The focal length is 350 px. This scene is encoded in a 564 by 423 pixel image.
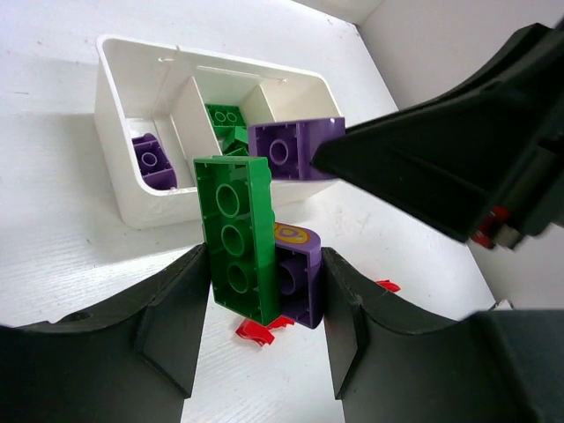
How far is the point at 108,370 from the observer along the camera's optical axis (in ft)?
0.20

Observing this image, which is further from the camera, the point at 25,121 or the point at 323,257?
the point at 25,121

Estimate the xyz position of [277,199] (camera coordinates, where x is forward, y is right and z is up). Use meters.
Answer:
(0.391, -0.008, 0.019)

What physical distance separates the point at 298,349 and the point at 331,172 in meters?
0.26

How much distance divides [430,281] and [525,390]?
1.929ft

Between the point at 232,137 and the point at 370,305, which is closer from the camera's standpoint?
the point at 370,305

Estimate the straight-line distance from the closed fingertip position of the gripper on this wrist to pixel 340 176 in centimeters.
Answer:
5.1

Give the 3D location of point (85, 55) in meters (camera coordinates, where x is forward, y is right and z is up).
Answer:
(0.353, -0.206, 0.167)

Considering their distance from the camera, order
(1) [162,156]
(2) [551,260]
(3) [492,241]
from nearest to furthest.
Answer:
1. (3) [492,241]
2. (1) [162,156]
3. (2) [551,260]

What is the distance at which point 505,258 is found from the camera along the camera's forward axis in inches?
27.53

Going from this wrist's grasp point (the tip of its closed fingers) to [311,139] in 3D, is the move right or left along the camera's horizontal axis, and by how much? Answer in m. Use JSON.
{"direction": "right", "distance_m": 0.019}

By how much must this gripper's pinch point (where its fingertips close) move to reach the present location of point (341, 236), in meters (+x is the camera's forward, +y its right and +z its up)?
(0.331, 0.086, -0.012)

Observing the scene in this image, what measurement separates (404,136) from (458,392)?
0.416 ft

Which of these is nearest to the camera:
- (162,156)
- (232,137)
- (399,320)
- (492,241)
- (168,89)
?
(399,320)

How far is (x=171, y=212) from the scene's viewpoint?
296 mm

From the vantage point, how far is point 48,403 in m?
0.05

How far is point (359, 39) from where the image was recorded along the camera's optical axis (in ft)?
2.62

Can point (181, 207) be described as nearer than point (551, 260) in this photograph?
Yes

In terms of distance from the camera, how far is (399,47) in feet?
2.60

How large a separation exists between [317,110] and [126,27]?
0.25 metres

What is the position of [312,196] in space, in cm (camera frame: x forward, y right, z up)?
(47.6, 3.9, 2.7)

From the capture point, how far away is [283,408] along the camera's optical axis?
331 mm

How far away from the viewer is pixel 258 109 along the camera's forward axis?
39.8 centimetres

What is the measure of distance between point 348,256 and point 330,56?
42.0 centimetres

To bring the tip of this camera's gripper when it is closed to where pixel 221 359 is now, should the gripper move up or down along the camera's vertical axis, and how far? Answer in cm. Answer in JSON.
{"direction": "down", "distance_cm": 11.4}

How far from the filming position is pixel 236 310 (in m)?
0.14

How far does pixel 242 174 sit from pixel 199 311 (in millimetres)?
54
